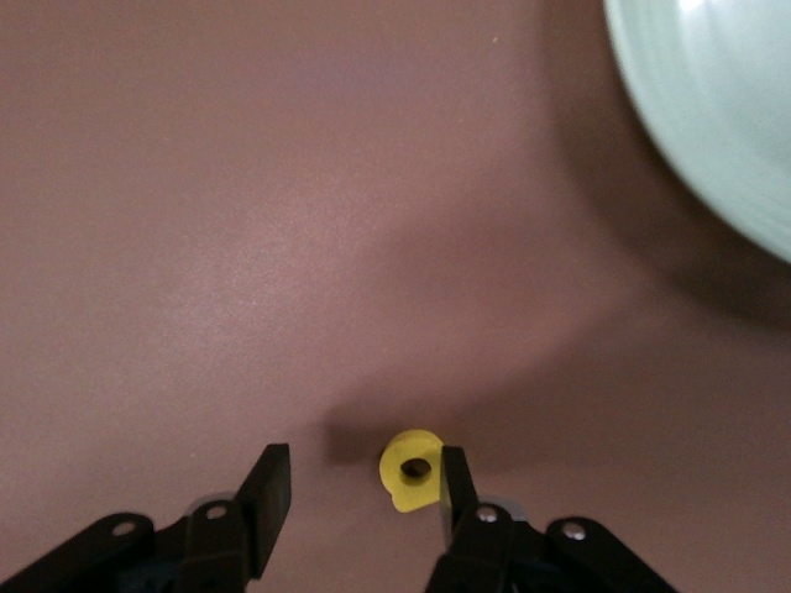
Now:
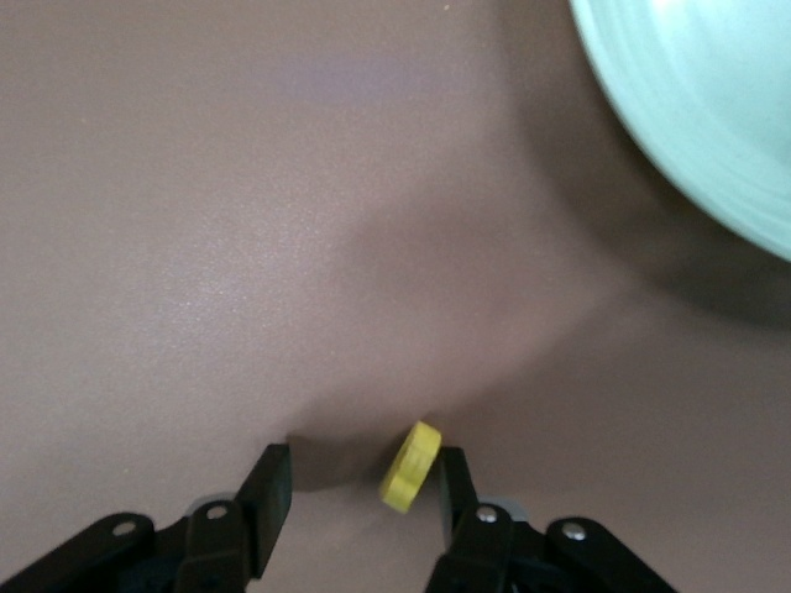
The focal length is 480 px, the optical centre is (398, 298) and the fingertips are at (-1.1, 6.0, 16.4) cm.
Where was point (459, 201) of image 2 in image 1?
[492, 206]
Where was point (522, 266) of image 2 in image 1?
[548, 267]
